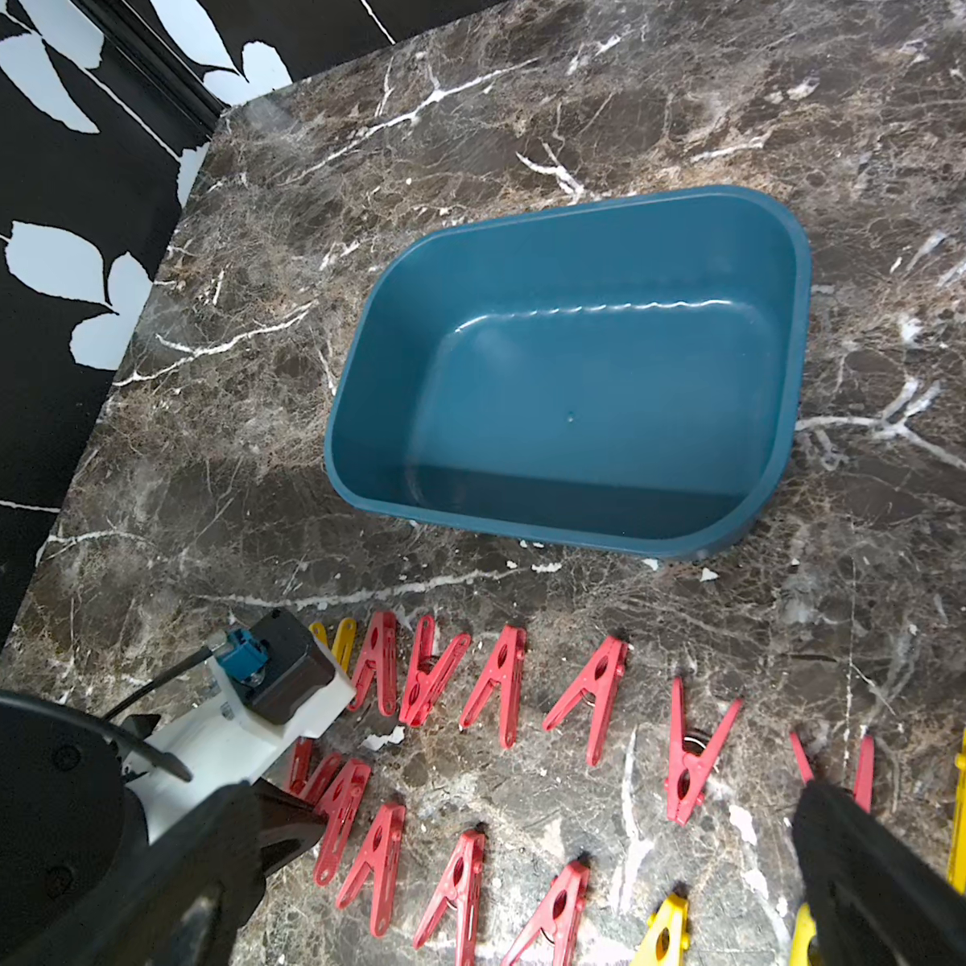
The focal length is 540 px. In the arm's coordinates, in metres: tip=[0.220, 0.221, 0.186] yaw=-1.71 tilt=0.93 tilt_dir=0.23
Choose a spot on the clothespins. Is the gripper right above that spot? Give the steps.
Clothespins: pixel (500, 682)
Where the gripper would land: (695, 762)
Error right in the image ≈ -0.097 m
Error up in the image ≈ 0.034 m
Image right, in the arm's axes = (cos(yaw), sin(yaw)) = (cos(-1.71), sin(-1.71)) = (-0.139, -0.990)
Image up, in the arm's axes = (-sin(yaw), cos(yaw)) = (0.990, -0.139)
Move = error right × image right + error up × image up = -0.097 × (-0.139, -0.990) + 0.034 × (0.990, -0.139) = (0.047, 0.091) m
New position = tip + move = (0.220, 0.221) + (0.047, 0.091) = (0.267, 0.312) m
Length of the move = √(0.047² + 0.091²) = 0.102 m
Lined up (within 0.02 m)? 0.102 ≥ 0.02, so no
